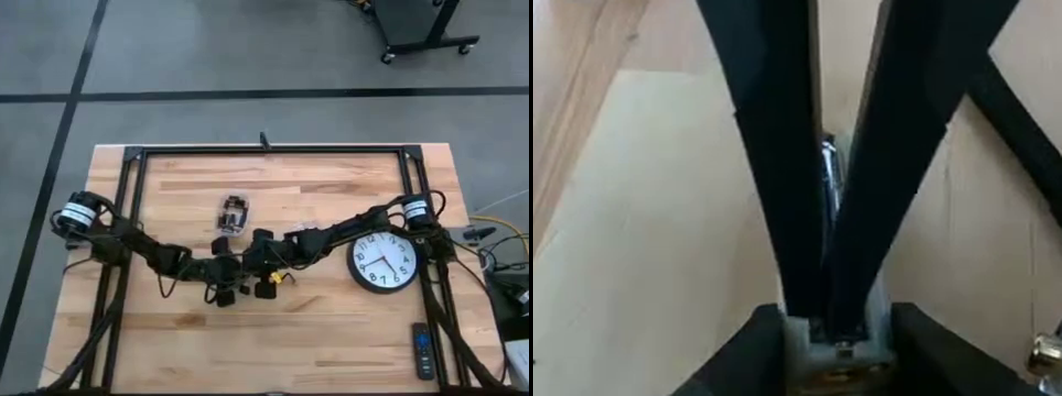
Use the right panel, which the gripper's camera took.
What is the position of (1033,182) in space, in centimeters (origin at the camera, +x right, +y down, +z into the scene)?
(5.6, -0.4, 13.3)

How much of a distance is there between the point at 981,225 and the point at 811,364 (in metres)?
0.056

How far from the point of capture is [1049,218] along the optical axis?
0.127 metres

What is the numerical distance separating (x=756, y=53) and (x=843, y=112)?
0.075m

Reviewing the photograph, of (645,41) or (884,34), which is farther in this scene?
(645,41)

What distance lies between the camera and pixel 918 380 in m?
0.083

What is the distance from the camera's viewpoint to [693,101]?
0.148 m

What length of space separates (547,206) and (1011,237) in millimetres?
108

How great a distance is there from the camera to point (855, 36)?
16.3cm

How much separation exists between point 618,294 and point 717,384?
0.054m

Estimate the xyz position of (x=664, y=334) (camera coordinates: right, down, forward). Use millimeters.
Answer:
(-27, 28, 111)

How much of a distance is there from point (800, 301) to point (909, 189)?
2.6cm

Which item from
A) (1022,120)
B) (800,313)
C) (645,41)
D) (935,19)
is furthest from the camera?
(645,41)

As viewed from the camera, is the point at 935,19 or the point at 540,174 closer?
the point at 935,19

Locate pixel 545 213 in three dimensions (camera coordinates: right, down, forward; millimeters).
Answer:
(-59, 4, 128)

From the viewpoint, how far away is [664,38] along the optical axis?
0.163 m

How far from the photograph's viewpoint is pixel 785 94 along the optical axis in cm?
7.5

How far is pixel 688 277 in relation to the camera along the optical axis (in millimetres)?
118

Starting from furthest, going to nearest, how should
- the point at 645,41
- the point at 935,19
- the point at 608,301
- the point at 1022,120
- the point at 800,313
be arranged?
1. the point at 645,41
2. the point at 1022,120
3. the point at 608,301
4. the point at 800,313
5. the point at 935,19

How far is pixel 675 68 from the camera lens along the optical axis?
156 mm

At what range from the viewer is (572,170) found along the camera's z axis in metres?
0.135

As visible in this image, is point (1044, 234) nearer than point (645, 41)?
Yes
